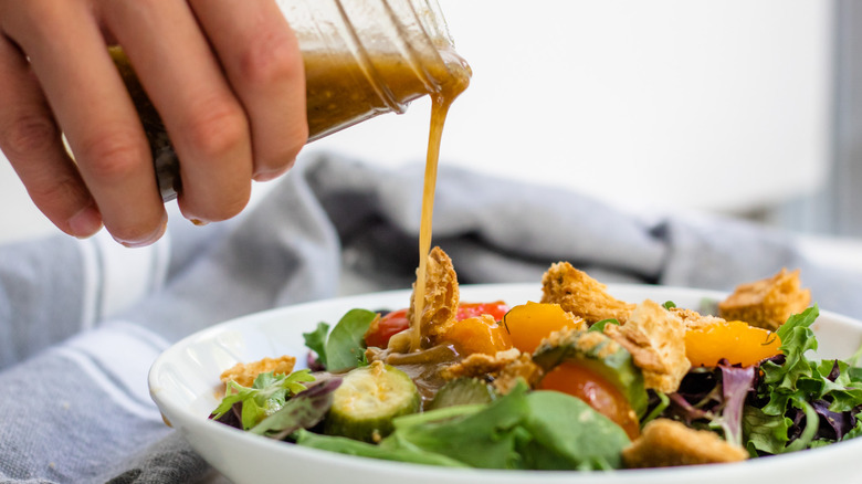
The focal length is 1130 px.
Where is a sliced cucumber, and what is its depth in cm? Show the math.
Location: (596, 361)
Endpoints: (546, 338), (645, 390)
Size in the image = sqrt((645 - 546)^2 + (390 - 338)^2) = 112 px
True size: about 2.9 cm
Depth = focal length * true size / size in the image = 1130 * 2.9 / 112 = 29.3 cm
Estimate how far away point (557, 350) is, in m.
0.294
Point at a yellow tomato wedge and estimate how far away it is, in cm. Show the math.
Location: (729, 344)
Endpoints: (685, 345), (780, 343)
Size in the image = sqrt((780 - 685)^2 + (345 - 343)^2) = 95 px
True size: about 2.7 cm
Depth = focal length * true size / size in the image = 1130 * 2.7 / 95 = 32.1 cm
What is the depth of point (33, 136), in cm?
28.5
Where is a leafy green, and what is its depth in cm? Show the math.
Location: (496, 434)
Endpoints: (297, 441), (622, 431)
Size in the image = sqrt((622 - 297)^2 + (441 - 431)^2) = 325 px
True size: about 7.7 cm
Depth = focal length * true size / size in the image = 1130 * 7.7 / 325 = 26.8 cm
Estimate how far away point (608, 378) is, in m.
0.293
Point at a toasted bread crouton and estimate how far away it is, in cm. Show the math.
Location: (679, 446)
Endpoints: (623, 449), (747, 452)
Size in the image = sqrt((747 - 623)^2 + (452 - 449)^2) = 124 px
True size: about 2.9 cm
Depth = focal length * true size / size in the image = 1130 * 2.9 / 124 = 26.4 cm
